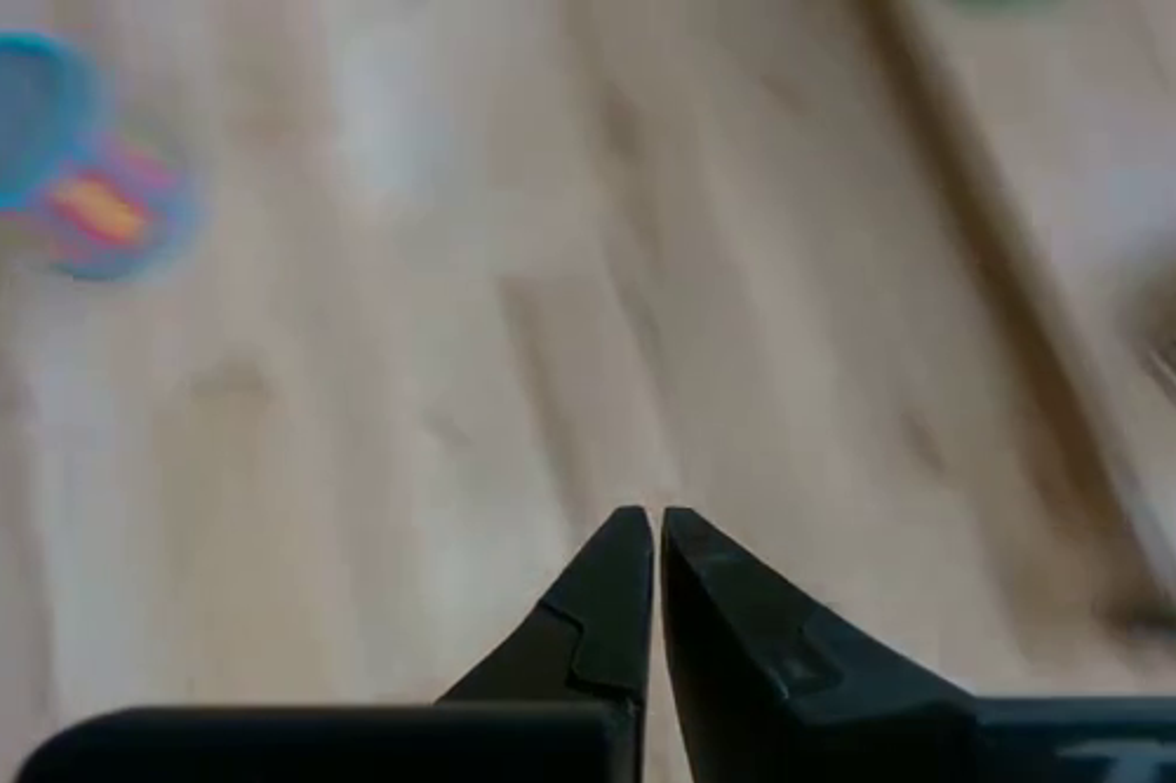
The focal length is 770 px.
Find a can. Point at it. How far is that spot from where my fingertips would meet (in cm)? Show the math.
Where the fingertips would meet: at (668, 553), depth: about 10.9 cm
Can: at (22, 149), depth: about 24.9 cm
Forward = object depth - fingertip depth = 24.9 - 10.9 = 14.0 cm
Right of the fingertips: about -19.8 cm
Down from the fingertips: about -10.8 cm
Straight-line distance = sqrt(forward^2 + right^2 + down^2) = sqrt(14.0^2 + (-19.8)^2 + (-10.8)^2) = 26.5 cm
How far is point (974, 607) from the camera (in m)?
0.256
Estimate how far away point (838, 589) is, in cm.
25.9
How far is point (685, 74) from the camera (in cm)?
30.1
